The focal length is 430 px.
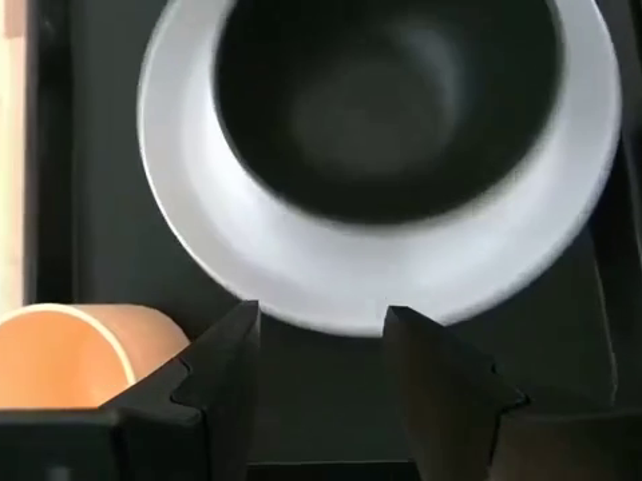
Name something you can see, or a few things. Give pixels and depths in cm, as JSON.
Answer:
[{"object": "plate", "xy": [252, 267], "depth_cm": 27.4}]

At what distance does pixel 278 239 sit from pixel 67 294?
150 mm

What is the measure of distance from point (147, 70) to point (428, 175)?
0.19 metres

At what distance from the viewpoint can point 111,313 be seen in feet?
0.66

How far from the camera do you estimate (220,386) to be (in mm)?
63

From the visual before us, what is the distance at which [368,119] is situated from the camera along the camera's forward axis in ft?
0.87

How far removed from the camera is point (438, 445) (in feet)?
0.26

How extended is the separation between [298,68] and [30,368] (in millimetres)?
221

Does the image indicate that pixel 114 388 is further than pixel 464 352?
Yes

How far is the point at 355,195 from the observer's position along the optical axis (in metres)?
0.25

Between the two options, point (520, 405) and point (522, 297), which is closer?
point (520, 405)

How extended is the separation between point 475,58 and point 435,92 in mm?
28

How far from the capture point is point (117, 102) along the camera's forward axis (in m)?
0.30

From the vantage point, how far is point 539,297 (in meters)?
0.26

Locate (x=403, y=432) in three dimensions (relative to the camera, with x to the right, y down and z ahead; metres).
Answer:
(0.048, 0.113, 0.257)

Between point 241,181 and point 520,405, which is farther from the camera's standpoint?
point 241,181

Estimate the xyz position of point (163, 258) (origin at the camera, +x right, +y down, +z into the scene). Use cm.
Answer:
(-10.7, 1.2, 28.5)

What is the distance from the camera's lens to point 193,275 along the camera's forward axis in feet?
0.92
